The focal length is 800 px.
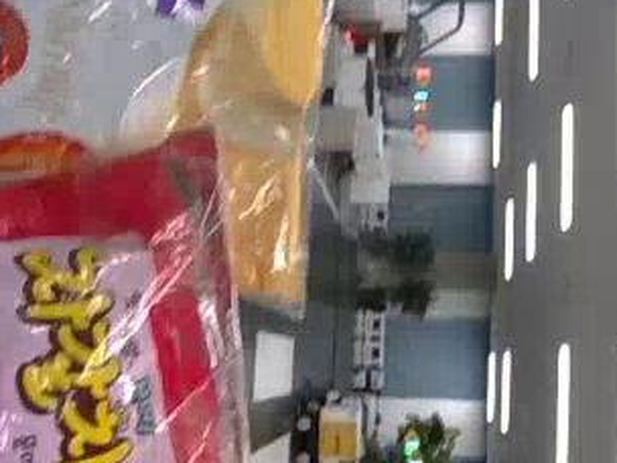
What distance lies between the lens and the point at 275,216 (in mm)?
280

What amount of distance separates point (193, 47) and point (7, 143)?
6.8 centimetres

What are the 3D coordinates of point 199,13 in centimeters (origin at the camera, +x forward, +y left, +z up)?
(26.9, 3.6, 7.2)

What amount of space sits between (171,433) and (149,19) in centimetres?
13.2

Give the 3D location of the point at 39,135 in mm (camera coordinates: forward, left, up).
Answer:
(251, 85, 30)

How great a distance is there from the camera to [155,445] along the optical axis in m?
0.232

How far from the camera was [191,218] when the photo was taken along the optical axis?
25.0 centimetres

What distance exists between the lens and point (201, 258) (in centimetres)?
24.9

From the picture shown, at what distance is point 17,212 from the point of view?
0.778 feet

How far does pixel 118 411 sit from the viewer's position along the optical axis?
0.733 ft

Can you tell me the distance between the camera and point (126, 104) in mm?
259

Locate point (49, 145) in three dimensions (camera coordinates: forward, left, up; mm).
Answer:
(252, 82, 27)

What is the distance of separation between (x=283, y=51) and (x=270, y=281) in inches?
3.14

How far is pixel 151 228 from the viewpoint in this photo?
9.60 inches

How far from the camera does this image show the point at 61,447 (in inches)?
8.39

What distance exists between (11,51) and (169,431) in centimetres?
12.7
